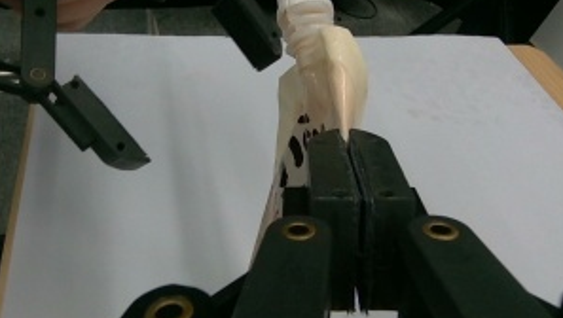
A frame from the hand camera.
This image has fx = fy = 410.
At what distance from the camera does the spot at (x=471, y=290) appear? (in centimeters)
5.6
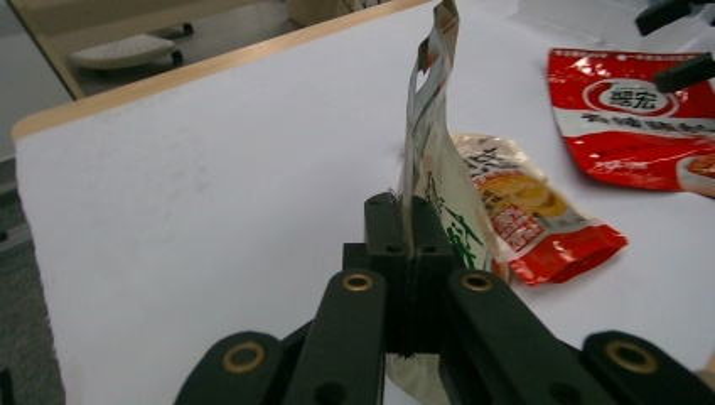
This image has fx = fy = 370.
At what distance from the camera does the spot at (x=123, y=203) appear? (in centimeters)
29.5
